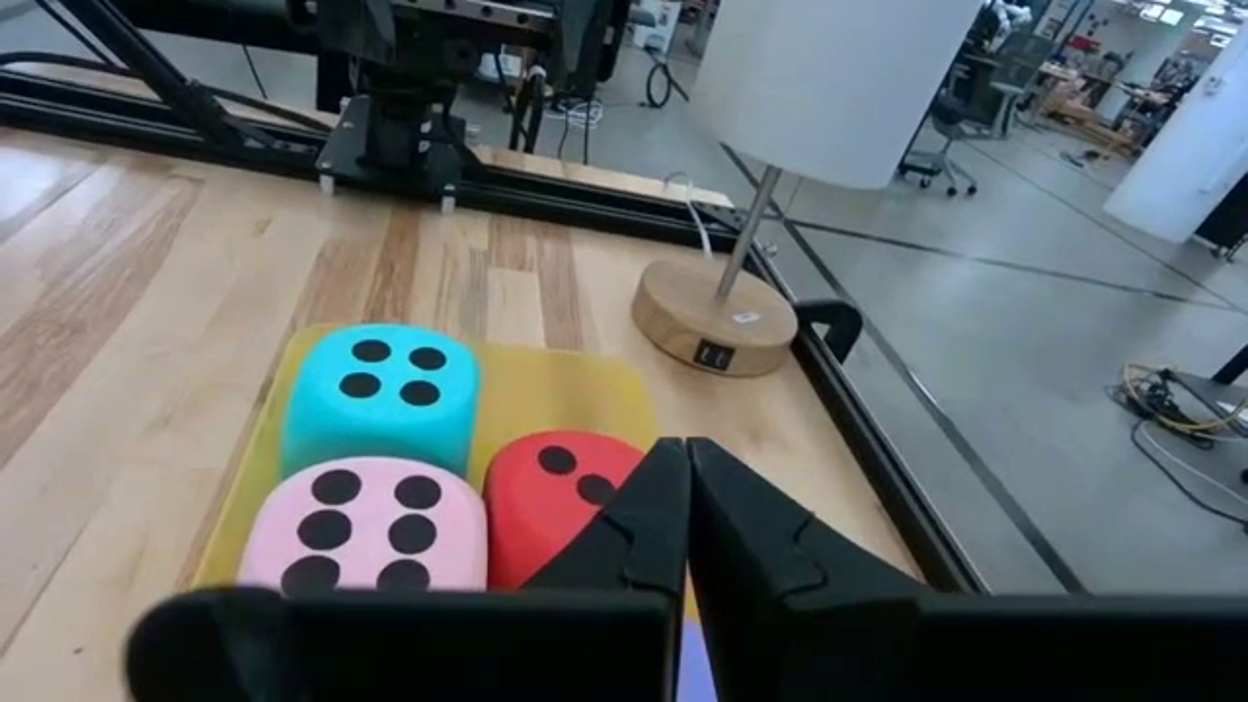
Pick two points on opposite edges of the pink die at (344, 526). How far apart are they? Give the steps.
Actual span ≈ 7.8 cm
Opposite edges: (252, 530), (484, 520)
Apparent span = √((484 − 252)² + (530 − 520)²) = 232 px
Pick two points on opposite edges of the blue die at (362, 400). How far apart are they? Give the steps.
Actual span ≈ 7.8 cm
Opposite edges: (289, 402), (477, 398)
Apparent span = √((477 − 289)² + (402 − 398)²) = 188 px
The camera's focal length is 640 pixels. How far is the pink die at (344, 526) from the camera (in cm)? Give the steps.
Distance from the camera = focal length × actual span ÷ apparent span = 640 × 7.8 ÷ 232 = 21.5 cm
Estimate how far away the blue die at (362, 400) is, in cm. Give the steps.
Distance from the camera = focal length × actual span ÷ apparent span = 640 × 7.8 ÷ 188 = 26.6 cm
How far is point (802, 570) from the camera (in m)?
0.06
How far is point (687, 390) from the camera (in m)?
0.48
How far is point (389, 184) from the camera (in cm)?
57.9
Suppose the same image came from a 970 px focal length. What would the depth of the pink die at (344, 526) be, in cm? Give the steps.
Distance from the camera = focal length × actual span ÷ apparent span = 970 × 7.8 ÷ 232 = 32.6 cm
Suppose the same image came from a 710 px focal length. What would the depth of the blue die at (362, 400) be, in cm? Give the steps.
Distance from the camera = focal length × actual span ÷ apparent span = 710 × 7.8 ÷ 188 = 29.5 cm
